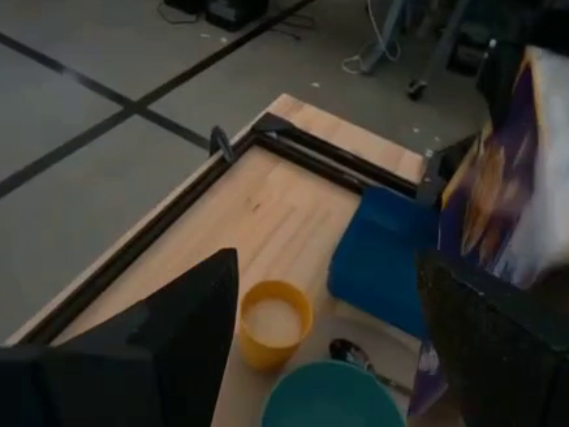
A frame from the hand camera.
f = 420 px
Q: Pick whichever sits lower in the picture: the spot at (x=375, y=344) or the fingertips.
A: the spot at (x=375, y=344)
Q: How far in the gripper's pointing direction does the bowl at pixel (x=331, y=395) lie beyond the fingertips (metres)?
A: 0.267
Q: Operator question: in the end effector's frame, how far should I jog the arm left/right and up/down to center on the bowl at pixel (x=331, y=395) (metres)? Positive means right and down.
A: [0.030, 0.310]
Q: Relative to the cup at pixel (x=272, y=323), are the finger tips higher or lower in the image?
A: higher
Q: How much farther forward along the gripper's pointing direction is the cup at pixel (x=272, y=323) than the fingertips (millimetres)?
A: 295
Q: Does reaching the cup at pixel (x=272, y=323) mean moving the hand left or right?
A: left
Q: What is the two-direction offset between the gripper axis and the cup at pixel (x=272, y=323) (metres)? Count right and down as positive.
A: [-0.035, 0.236]
